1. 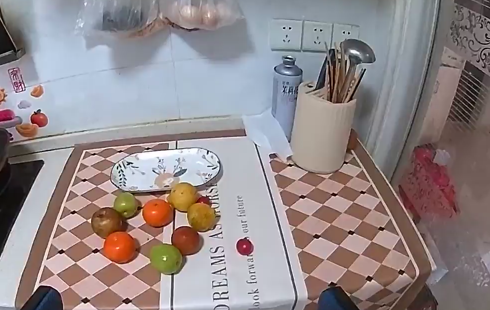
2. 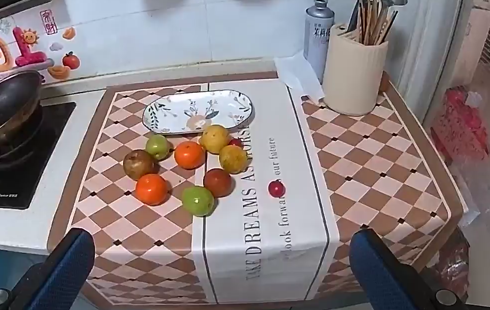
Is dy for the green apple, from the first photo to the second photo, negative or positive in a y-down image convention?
negative
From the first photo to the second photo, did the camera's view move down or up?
down
